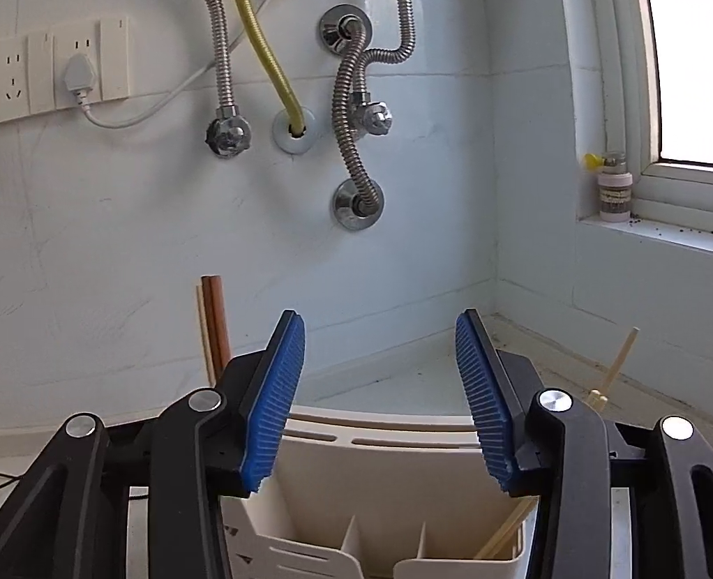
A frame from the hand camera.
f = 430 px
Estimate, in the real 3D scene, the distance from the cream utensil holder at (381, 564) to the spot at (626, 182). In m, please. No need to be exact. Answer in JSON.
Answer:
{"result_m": 0.48}
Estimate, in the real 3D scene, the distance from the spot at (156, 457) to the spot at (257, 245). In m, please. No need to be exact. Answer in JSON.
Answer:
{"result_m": 0.44}
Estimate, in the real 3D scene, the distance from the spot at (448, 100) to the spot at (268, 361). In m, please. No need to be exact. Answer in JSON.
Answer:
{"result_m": 0.53}
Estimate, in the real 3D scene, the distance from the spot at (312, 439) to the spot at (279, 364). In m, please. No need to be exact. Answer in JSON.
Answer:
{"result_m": 0.17}
